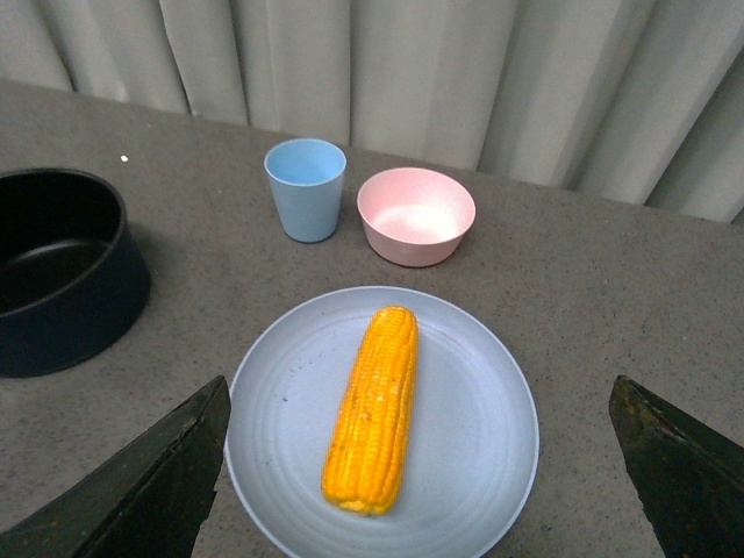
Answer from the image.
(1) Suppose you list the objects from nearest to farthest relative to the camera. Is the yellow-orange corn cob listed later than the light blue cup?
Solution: no
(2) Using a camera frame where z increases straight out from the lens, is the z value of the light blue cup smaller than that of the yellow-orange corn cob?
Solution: no
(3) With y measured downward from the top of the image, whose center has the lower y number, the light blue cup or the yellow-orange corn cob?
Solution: the light blue cup
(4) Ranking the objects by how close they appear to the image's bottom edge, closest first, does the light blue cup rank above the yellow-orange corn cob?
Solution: no
